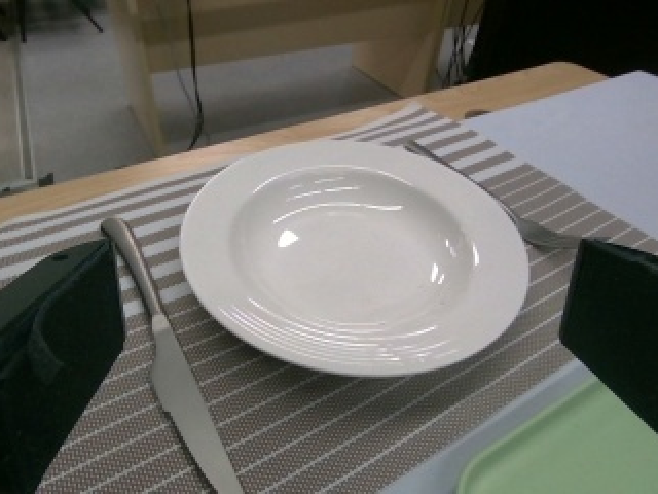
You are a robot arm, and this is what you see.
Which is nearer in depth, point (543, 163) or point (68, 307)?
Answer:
Point (68, 307)
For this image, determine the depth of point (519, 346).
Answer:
Around 268 mm
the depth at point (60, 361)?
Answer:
Around 65 mm
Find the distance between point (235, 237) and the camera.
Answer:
Around 281 mm
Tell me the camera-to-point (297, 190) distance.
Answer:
Around 329 mm
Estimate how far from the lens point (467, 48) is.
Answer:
Around 1841 mm
